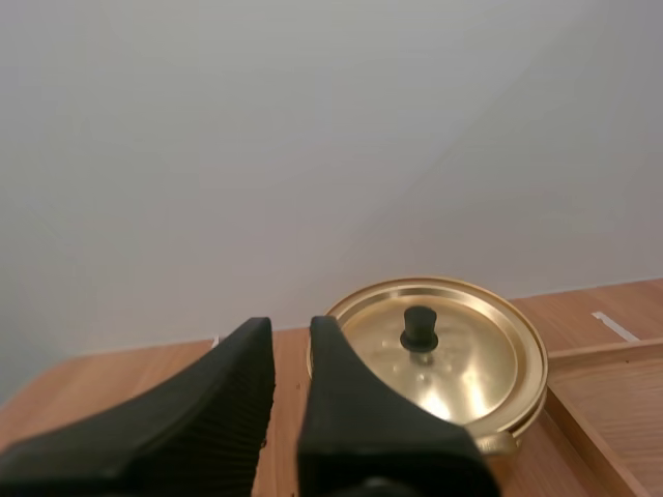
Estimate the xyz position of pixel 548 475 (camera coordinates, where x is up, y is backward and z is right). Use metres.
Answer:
(-0.161, -0.279, 0.147)

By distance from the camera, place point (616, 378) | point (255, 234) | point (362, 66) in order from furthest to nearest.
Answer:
1. point (255, 234)
2. point (362, 66)
3. point (616, 378)

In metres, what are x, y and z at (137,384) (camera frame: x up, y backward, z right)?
(-0.151, -0.439, -0.221)

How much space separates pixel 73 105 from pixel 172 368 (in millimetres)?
304

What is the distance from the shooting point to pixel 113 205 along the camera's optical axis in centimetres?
45.3

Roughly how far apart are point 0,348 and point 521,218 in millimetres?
670

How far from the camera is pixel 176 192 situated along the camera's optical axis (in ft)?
1.481

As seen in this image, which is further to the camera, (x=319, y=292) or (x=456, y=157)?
(x=319, y=292)

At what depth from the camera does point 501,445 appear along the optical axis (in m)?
0.199

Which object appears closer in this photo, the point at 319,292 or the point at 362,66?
the point at 362,66

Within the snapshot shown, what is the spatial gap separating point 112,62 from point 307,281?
0.312 meters

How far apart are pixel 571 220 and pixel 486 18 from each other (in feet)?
0.831

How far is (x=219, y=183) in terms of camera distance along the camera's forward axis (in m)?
0.451

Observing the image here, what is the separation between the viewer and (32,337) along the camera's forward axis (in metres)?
0.504

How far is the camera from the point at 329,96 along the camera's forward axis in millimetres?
425

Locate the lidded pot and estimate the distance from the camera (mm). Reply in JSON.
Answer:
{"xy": [445, 357], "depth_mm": 287}

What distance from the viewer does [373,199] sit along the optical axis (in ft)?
1.529

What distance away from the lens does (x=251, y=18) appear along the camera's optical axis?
396mm
